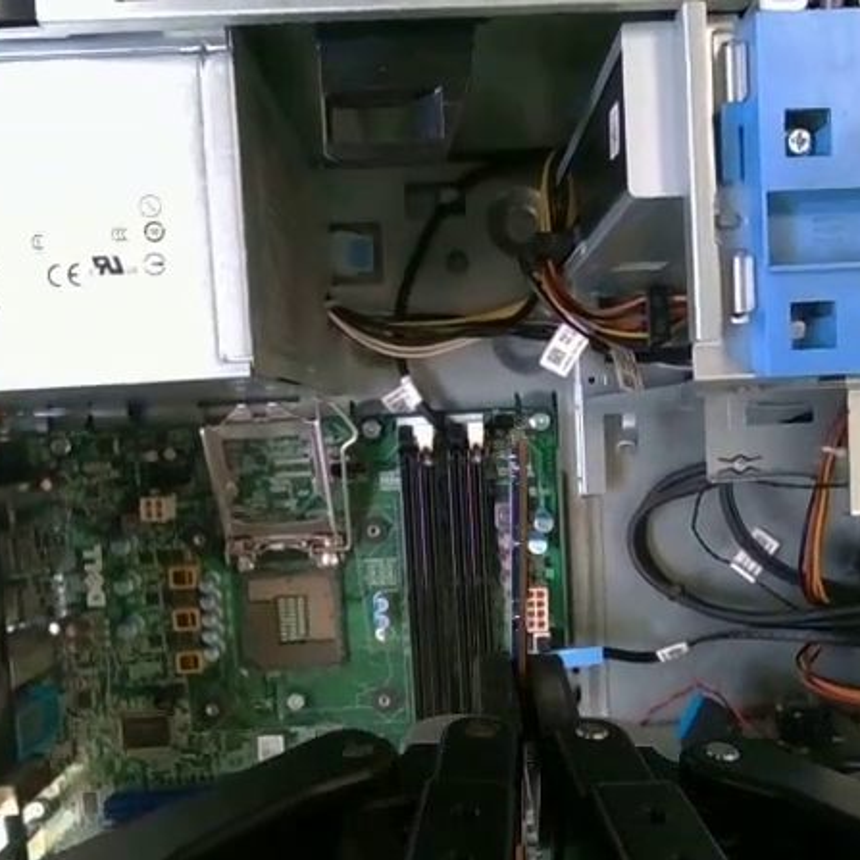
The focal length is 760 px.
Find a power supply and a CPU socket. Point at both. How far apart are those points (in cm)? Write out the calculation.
Power supply: pixel (45, 191), depth ≈ 17.7 cm
CPU socket: pixel (297, 620), depth ≈ 32.8 cm
Difference in the image plane ≈ 13.3 cm
Depth difference = 32.8 − 17.7 = 15.1 cm
Straight-line distance = √(difference in the image plane² + depth difference²) = √(13.3² + 15.1²) = 20.1 cm
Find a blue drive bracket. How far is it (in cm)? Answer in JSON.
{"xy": [824, 191], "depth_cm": 17.2}
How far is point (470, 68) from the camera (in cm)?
17.9
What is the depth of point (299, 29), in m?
0.180
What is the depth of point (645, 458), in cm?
34.3
